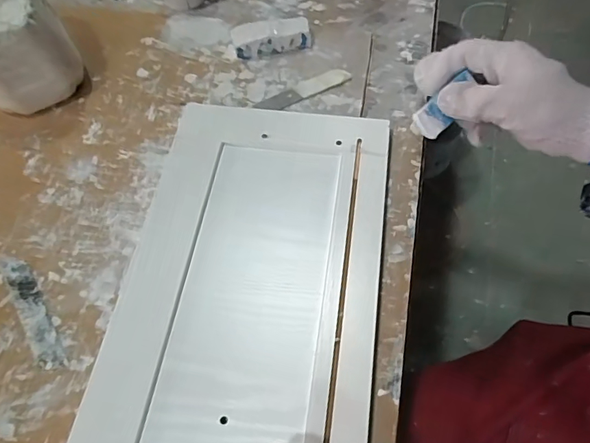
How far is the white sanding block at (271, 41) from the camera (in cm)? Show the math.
Endpoints: (232, 45), (310, 32)
Real span ≈ 7.7 cm
Span in pixels = √((310 - 232)² + (45 - 32)²) = 79 px
Focal length ≈ 450 px
Depth = focal length · real span / span in pixels = 450 · 7.7 / 79 = 43.9 cm
